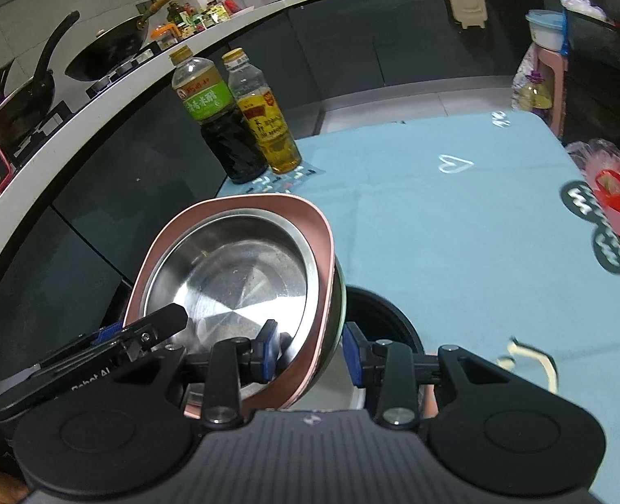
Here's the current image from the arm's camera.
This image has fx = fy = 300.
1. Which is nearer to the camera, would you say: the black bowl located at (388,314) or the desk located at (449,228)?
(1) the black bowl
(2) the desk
1
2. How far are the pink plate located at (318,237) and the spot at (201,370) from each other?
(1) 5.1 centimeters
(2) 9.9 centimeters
2
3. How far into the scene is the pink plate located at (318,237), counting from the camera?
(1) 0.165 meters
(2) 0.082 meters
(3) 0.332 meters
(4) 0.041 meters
1
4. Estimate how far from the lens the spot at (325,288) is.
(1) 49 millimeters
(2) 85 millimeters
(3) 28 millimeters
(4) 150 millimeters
4
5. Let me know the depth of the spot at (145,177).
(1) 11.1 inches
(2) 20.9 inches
2
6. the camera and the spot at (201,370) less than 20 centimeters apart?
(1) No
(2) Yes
2
